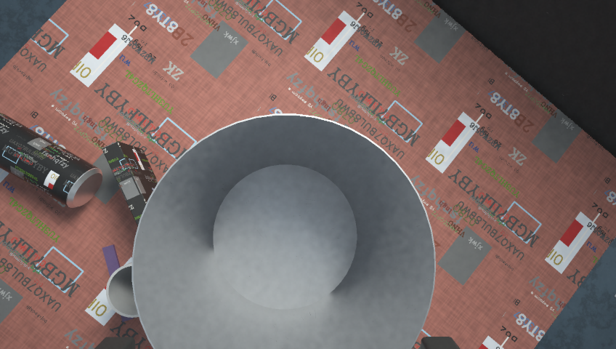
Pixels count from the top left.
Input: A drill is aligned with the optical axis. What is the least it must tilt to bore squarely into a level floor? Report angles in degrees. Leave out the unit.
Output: 5
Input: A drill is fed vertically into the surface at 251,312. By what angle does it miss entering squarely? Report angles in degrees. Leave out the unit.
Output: 73
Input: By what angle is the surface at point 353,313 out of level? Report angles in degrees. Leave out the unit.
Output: 81
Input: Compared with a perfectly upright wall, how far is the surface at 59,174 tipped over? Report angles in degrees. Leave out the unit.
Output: 78
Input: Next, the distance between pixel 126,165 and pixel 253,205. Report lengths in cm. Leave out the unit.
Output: 15.1
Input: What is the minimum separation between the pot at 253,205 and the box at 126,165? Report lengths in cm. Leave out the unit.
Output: 3.0
